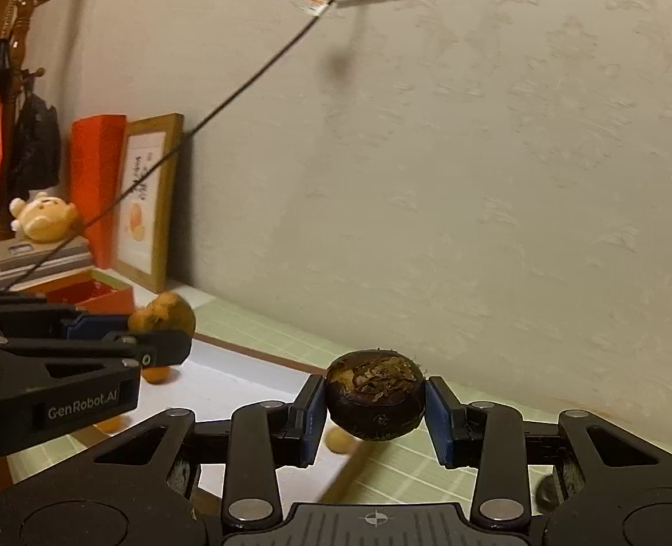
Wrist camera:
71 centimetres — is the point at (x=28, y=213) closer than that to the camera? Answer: no
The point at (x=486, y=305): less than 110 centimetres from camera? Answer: yes
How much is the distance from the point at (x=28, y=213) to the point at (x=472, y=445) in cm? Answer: approximately 117 centimetres
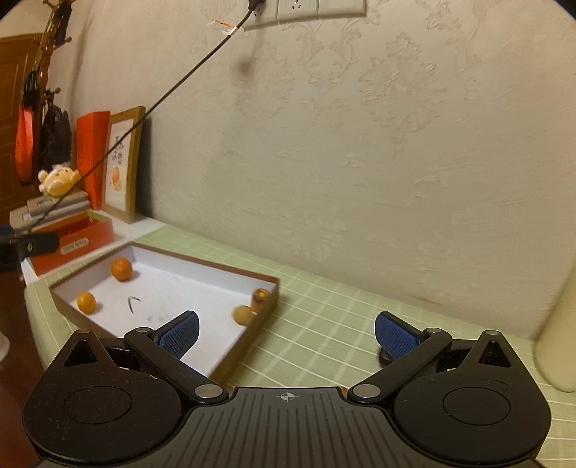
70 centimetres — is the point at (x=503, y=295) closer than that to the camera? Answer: yes
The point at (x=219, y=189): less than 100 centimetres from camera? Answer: yes
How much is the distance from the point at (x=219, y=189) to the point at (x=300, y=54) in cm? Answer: approximately 35 centimetres
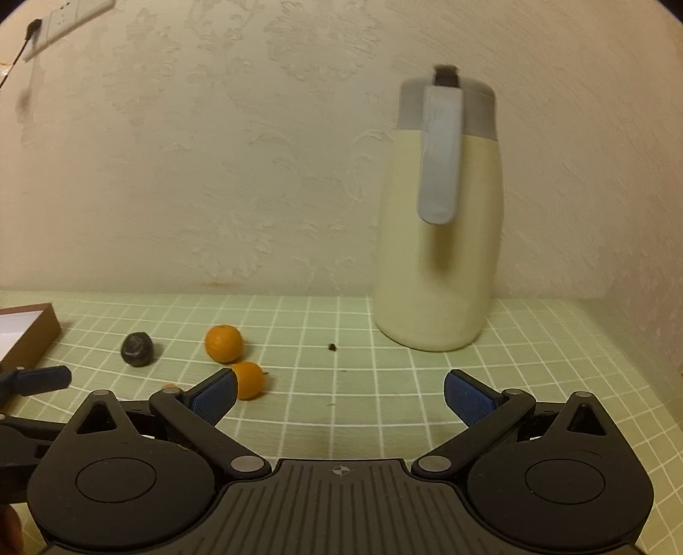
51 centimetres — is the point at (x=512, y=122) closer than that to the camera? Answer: yes
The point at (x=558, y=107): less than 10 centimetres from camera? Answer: no
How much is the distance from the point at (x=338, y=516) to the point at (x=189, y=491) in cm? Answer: approximately 3 centimetres
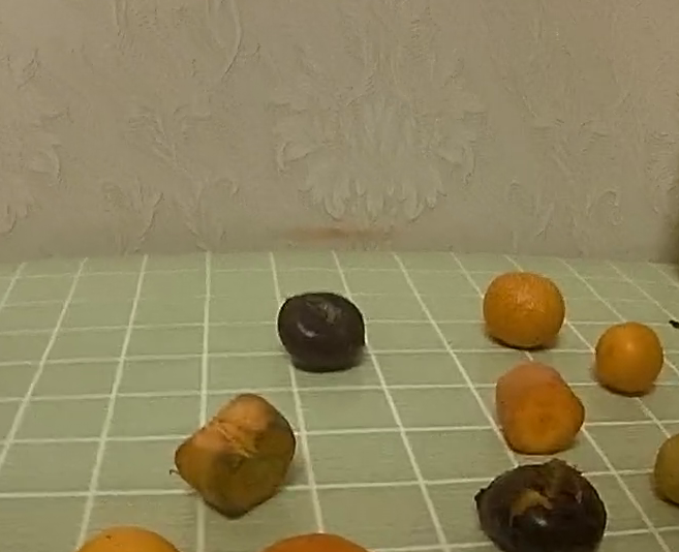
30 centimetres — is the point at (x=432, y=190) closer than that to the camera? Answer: no
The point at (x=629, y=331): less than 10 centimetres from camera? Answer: no
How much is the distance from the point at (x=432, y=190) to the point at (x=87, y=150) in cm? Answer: approximately 23 centimetres
